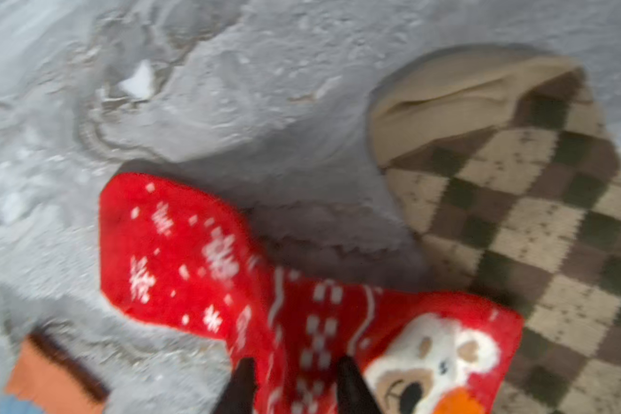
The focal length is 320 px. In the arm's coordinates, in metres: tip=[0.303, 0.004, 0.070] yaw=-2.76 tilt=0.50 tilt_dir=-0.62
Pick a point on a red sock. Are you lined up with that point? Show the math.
Red sock: at (188, 273)
Going straight down, the gripper lands at: (309, 365)
Error right in the image ≈ -0.066 m
Error up in the image ≈ 0.015 m
Image right, in the arm's axes = (cos(yaw), sin(yaw)) = (cos(-2.76), sin(-2.76)) = (-0.928, -0.372)
Image up, in the arm's axes = (-sin(yaw), cos(yaw)) = (0.372, -0.928)
Move = error right · image right + error up · image up = -0.066 · (-0.928, -0.372) + 0.015 · (0.372, -0.928) = (0.067, 0.011) m
Goal = tip + move = (0.303, 0.004) + (0.067, 0.011) = (0.370, 0.015) m
Distance to move = √(0.067² + 0.011²) = 0.068 m
Lined up (within 0.02 m)? 0.068 ≥ 0.02, so no
